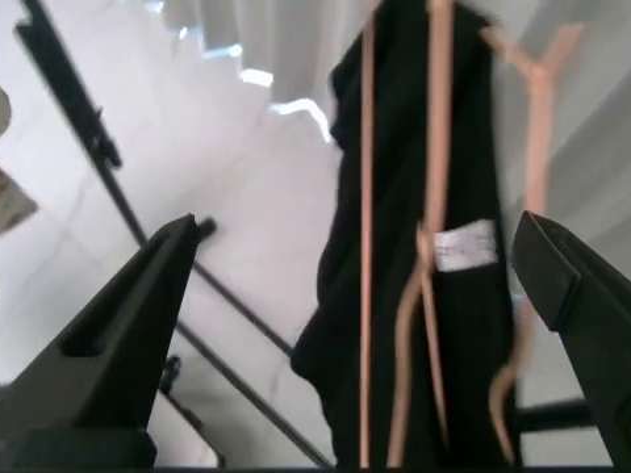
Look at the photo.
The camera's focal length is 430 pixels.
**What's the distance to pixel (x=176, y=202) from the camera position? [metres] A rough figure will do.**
roughly 1.2 m

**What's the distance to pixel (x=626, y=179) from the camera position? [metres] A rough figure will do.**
roughly 0.7 m

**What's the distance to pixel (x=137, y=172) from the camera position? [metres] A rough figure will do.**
roughly 1.3 m

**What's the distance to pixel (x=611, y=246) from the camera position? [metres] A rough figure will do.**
roughly 0.9 m

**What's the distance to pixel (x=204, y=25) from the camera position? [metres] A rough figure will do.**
roughly 1.4 m

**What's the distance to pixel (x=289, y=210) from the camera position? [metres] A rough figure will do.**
roughly 1.3 m

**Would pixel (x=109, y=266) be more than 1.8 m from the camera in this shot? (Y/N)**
N

